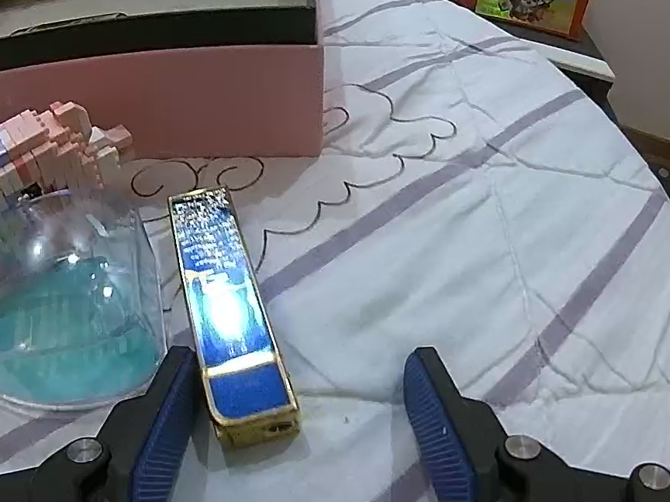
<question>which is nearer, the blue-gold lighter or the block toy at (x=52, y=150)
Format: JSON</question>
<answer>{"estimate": "blue-gold lighter"}</answer>
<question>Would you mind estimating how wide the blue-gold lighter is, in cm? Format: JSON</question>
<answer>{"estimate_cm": 1.9}</answer>
